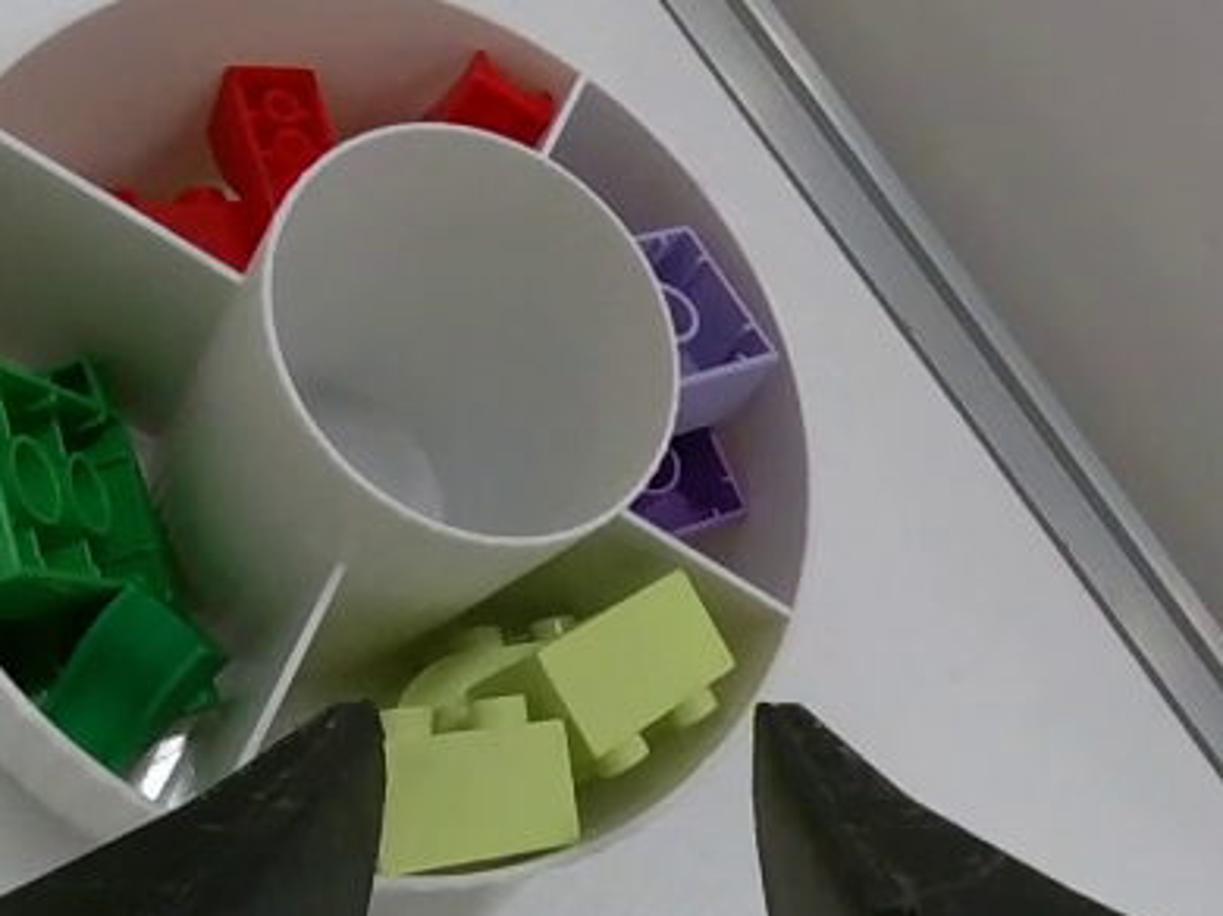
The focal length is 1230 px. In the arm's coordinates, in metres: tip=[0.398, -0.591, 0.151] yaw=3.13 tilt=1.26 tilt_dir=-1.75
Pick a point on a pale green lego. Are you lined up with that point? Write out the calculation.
Pale green lego: at (638, 669)
Spot straight below the gripper: (451, 775)
Error right in the image ≈ 0.030 m
Error up in the image ≈ 0.019 m
Image right, in the arm's axes = (cos(yaw), sin(yaw)) = (cos(3.13), sin(3.13)) = (-1.000, 0.012)
Image up, in the arm's axes = (-sin(yaw), cos(yaw)) = (-0.012, -1.000)
Move = error right × image right + error up × image up = 0.030 × (-1.000, 0.012) + 0.019 × (-0.012, -1.000) = (-0.030, -0.019) m
Goal = tip + move = (0.398, -0.591) + (-0.030, -0.019) = (0.368, -0.610) m
Distance to move = √((-0.030)² + (-0.019)²) = 0.036 m
Lined up (within 0.02 m)? 0.036 ≥ 0.02, so no
